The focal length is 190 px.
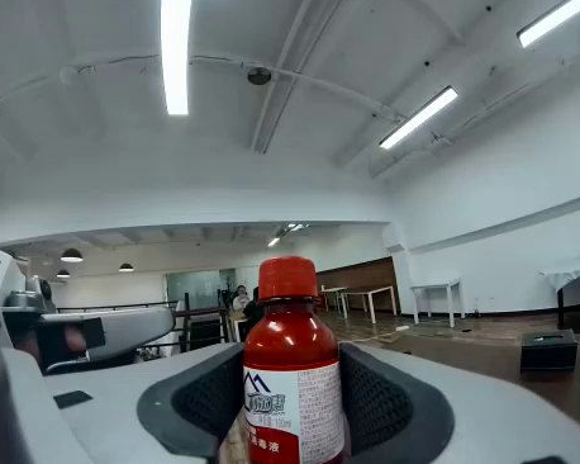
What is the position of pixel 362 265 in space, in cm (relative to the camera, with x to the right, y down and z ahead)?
(226.0, 101.7, 566.5)

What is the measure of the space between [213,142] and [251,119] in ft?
2.752

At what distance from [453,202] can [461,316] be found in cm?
228.9

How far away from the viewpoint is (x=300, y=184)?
3656 millimetres

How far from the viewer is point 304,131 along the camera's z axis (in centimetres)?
333.7

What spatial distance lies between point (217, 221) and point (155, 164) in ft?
4.892

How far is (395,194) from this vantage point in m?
4.293

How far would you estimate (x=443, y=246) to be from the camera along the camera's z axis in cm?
331.5

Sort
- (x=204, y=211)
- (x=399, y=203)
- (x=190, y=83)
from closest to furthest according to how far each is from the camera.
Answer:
1. (x=190, y=83)
2. (x=204, y=211)
3. (x=399, y=203)

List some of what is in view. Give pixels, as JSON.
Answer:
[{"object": "small red bottle", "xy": [293, 383]}]

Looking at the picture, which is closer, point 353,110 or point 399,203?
point 353,110

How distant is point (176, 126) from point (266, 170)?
1719 mm

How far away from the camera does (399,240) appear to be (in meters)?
4.119

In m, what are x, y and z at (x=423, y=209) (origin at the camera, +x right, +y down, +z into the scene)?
(2.860, -0.526, 3.653)

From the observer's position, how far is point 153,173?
274.6 centimetres

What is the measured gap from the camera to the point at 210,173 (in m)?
3.089

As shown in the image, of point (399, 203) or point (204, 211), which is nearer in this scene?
point (204, 211)

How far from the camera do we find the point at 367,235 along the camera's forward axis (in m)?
5.365
